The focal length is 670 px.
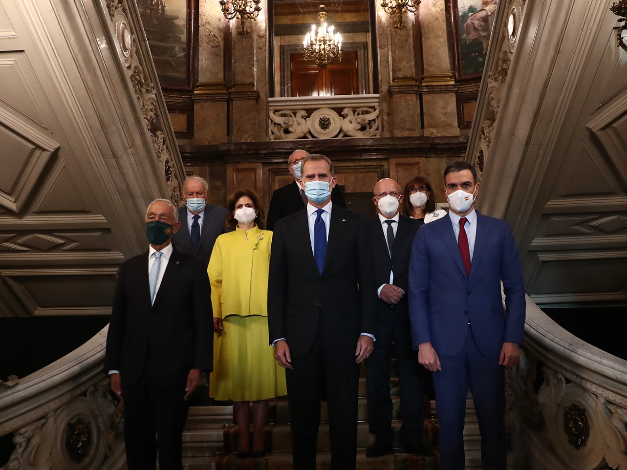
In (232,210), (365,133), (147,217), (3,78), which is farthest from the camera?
(365,133)

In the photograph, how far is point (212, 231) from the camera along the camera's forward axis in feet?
15.2

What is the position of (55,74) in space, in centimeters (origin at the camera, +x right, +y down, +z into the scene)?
(-191, -119, 503)

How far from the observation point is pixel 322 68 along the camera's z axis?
36.6 ft

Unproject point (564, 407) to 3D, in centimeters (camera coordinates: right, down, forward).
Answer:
(124, 86, 331)

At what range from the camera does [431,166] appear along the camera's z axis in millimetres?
9633

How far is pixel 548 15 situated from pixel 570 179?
1493mm

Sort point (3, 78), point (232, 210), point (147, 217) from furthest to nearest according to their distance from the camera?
point (3, 78) → point (232, 210) → point (147, 217)

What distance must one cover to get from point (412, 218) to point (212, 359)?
1.67 metres

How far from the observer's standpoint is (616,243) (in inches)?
236

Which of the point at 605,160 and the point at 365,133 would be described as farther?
the point at 365,133

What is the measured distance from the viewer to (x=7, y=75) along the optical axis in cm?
505

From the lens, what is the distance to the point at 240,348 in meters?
3.81

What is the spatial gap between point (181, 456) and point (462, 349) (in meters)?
1.41

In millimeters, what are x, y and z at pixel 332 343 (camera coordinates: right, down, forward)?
(85, 483, 2970)

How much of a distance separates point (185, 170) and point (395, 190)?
20.7ft

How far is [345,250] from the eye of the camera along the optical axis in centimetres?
311

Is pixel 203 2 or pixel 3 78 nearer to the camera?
pixel 3 78

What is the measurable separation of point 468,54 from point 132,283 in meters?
8.28

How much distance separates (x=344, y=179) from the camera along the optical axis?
31.8 ft

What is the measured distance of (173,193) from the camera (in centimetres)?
626

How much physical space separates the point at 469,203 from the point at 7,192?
427 centimetres

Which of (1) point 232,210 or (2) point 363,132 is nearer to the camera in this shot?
(1) point 232,210
